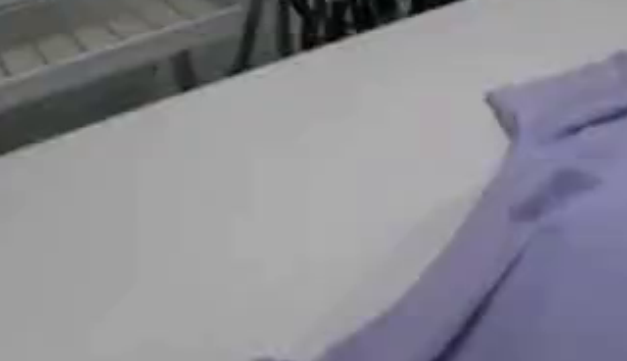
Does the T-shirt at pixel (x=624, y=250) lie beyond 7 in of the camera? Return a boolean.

True

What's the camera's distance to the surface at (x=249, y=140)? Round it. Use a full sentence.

The depth of the surface at (x=249, y=140) is 21 in.

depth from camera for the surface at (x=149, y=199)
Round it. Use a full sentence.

In camera coordinates, the surface at (x=149, y=199) has a depth of 19 in.

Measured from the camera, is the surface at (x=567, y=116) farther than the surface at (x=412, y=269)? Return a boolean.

True

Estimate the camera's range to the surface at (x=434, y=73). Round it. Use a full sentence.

The distance from the camera to the surface at (x=434, y=73) is 24 in.

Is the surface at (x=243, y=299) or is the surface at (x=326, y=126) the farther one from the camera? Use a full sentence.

Of the surface at (x=243, y=299) and the surface at (x=326, y=126), the one farther from the camera is the surface at (x=326, y=126).

